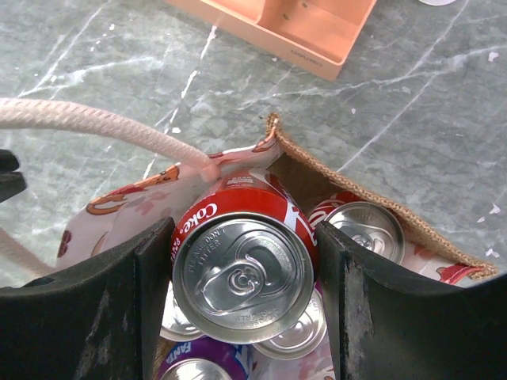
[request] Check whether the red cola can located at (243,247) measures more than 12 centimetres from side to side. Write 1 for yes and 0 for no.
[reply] 0
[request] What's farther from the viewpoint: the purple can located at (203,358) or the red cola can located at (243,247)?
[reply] The purple can.
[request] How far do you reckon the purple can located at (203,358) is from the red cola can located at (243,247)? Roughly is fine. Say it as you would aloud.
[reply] Thirteen centimetres.
